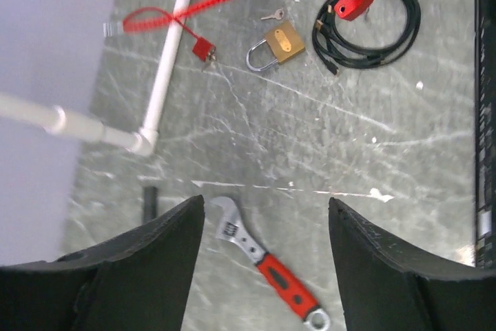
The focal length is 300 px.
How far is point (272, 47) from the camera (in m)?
0.506
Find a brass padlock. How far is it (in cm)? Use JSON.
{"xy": [284, 41], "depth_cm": 50.1}
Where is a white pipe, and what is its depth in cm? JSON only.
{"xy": [148, 131], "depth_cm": 52.7}
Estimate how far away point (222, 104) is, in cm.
53.1
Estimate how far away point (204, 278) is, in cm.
47.8
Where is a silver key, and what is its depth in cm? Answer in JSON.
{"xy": [280, 13], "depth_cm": 53.3}
